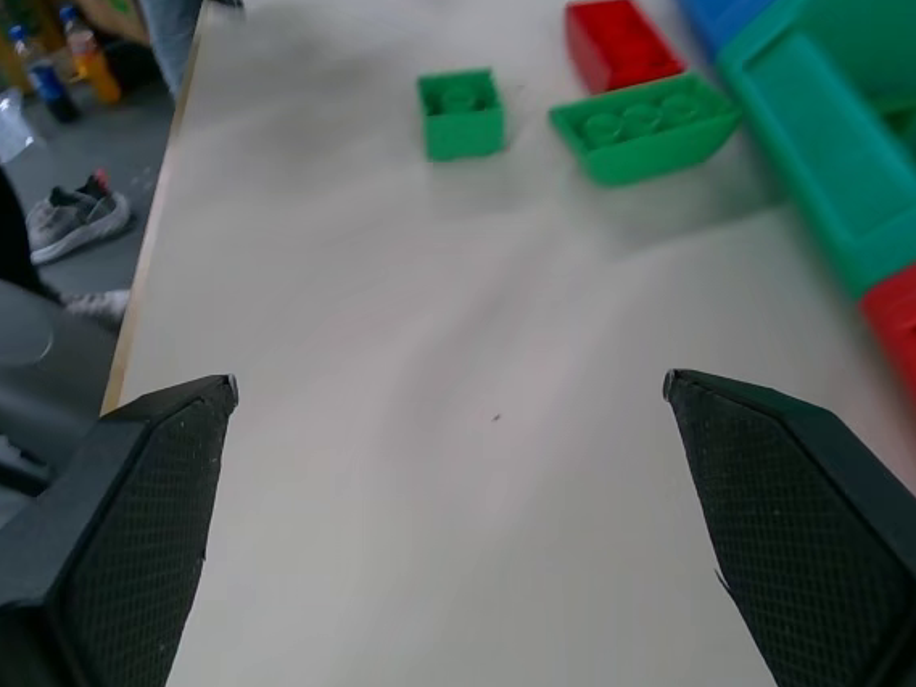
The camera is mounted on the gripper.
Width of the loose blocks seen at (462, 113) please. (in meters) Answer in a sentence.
The real-world width of the loose blocks seen at (462, 113) is close to 0.030 metres.
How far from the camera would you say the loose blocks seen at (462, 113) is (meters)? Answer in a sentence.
The camera sees the loose blocks seen at (462, 113) at a depth of 0.247 metres.
